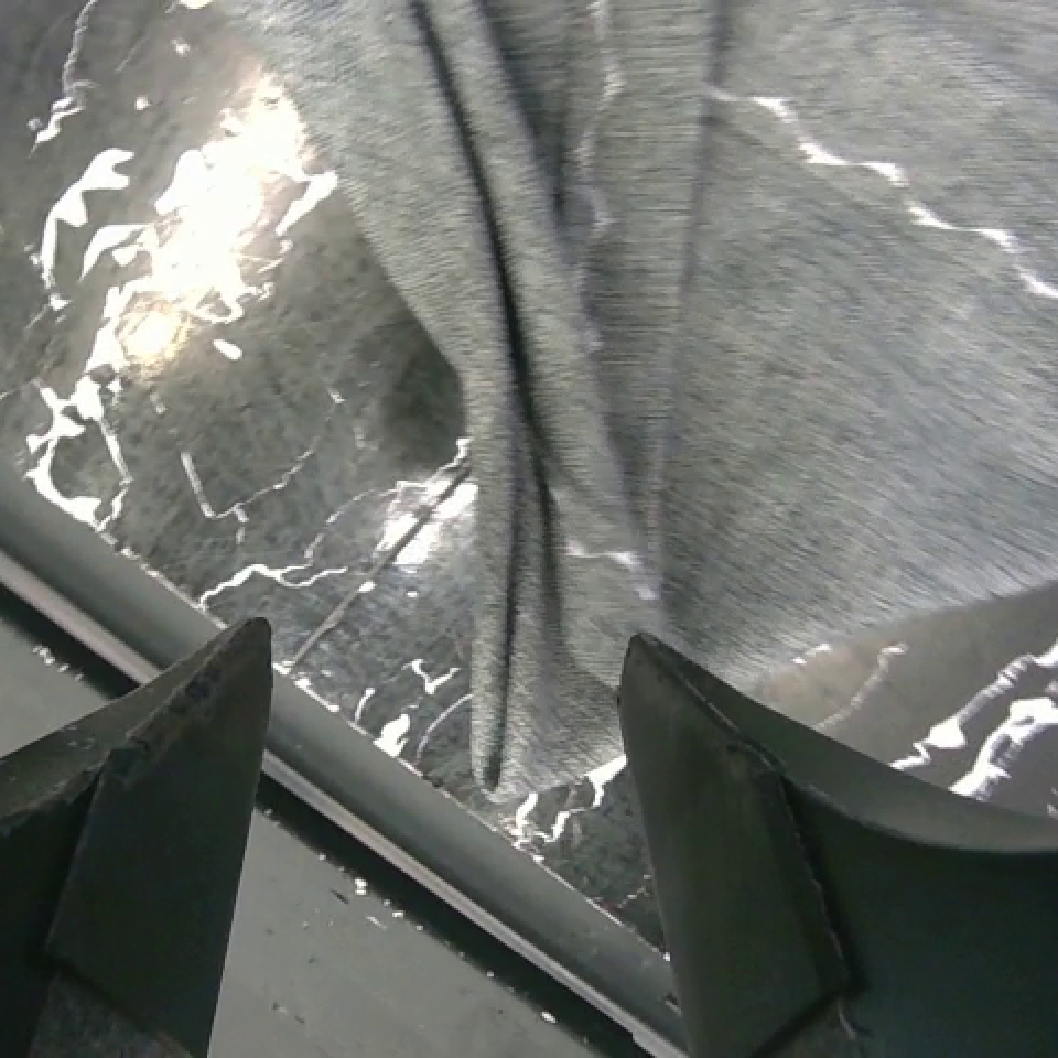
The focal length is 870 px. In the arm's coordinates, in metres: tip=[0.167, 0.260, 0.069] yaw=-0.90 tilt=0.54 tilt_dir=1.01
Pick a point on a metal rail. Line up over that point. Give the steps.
Metal rail: pixel (20, 541)
Going straight down, the gripper lands at: (475, 560)
Gap right in the picture ≈ -0.128 m
Gap up in the picture ≈ -0.011 m (measured parallel to the ground, though from here the point appears above the landing spot)
Picture right, in the arm's axes = (cos(yaw), sin(yaw)) = (cos(-0.90), sin(-0.90)) = (0.622, -0.783)
Picture up, in the arm's axes = (-sin(yaw), cos(yaw)) = (0.783, 0.622)
Move = gap right × picture right + gap up × picture up = -0.128 × (0.622, -0.783) + (-0.011) × (0.783, 0.622) = (-0.088, 0.093) m
Target = tip + move = (0.167, 0.260) + (-0.088, 0.093) = (0.079, 0.353) m
Length of the move = √((-0.088)² + 0.093²) = 0.128 m
Lined up before the move (within 0.02 m)? 0.128 ≥ 0.02, so no
